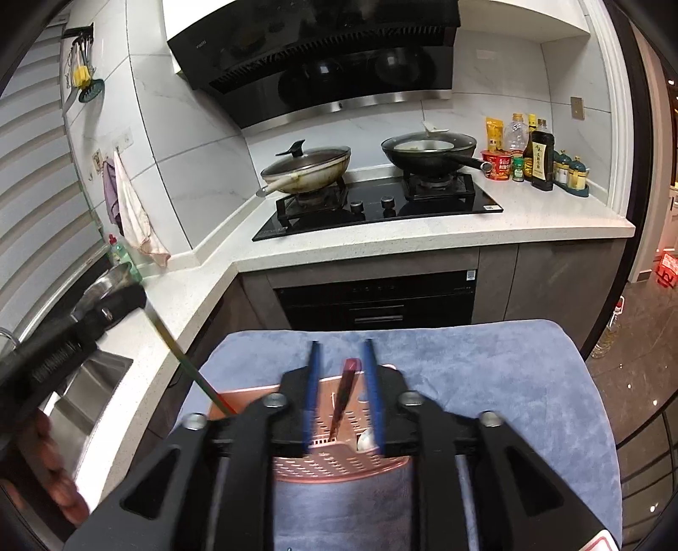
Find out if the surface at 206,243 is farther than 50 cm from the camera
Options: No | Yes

Yes

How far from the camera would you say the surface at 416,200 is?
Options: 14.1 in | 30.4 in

30.4 in

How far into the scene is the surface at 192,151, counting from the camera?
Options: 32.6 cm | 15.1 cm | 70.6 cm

70.6 cm

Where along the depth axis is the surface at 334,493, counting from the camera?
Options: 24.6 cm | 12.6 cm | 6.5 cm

24.6 cm

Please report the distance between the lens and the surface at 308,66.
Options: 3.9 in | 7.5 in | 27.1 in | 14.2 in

27.1 in

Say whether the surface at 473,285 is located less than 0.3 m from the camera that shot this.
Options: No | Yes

No

